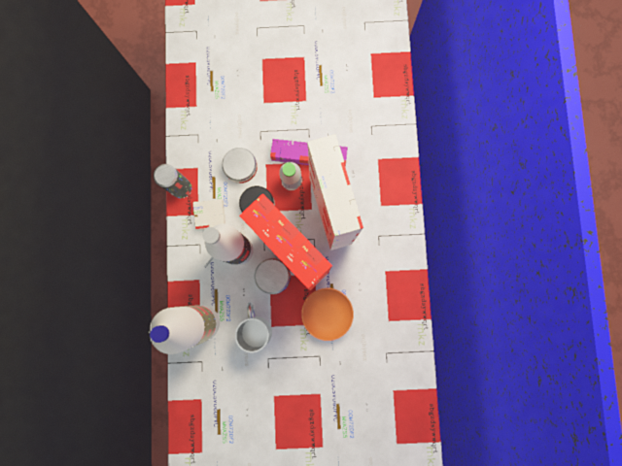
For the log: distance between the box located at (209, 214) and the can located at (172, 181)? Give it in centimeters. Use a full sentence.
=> The direct distance between the box located at (209, 214) and the can located at (172, 181) works out to 13.8 cm.
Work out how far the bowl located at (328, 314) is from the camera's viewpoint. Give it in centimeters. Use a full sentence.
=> The camera is separated from the bowl located at (328, 314) by 113.9 cm.
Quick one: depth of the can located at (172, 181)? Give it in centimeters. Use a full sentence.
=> Seen from the camera, the can located at (172, 181) lies at a depth of 105.2 cm.
